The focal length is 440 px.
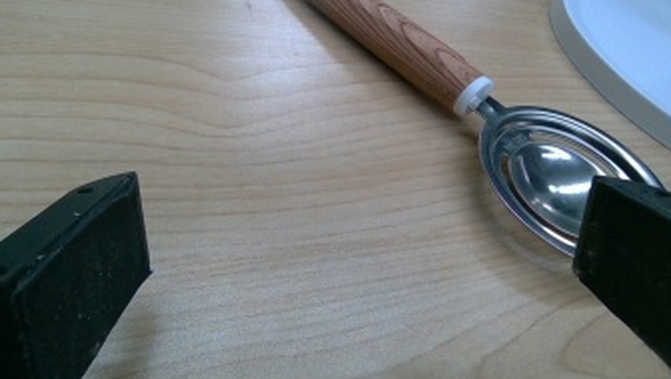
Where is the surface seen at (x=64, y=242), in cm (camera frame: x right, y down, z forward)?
(-3.8, 0.7, 5.9)

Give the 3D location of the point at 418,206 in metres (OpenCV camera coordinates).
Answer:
(0.028, 0.006, 0.147)

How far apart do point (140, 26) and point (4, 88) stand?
0.055m

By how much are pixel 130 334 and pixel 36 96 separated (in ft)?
0.284

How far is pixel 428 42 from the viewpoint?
0.570 feet

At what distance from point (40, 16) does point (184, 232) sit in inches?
4.31

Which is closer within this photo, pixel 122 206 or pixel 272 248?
pixel 122 206

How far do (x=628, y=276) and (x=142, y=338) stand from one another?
101 millimetres

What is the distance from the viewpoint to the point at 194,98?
0.494 feet

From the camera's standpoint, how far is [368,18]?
0.603 feet

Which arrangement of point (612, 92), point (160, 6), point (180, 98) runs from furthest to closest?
point (612, 92) → point (160, 6) → point (180, 98)

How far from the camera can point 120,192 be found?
0.240 ft

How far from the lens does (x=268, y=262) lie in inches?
4.76

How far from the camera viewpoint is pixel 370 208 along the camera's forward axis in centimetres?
14.1

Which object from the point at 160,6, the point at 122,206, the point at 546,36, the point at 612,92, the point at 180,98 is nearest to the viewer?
the point at 122,206

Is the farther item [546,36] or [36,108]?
[546,36]

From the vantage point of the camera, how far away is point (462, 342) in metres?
0.121

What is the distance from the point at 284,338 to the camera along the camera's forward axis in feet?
0.359

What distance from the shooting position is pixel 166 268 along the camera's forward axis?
0.368 ft

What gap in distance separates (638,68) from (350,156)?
175 mm

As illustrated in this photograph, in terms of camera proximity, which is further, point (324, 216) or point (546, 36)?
point (546, 36)

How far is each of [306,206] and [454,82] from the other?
78mm

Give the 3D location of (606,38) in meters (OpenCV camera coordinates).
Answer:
(0.147, -0.082, 0.240)
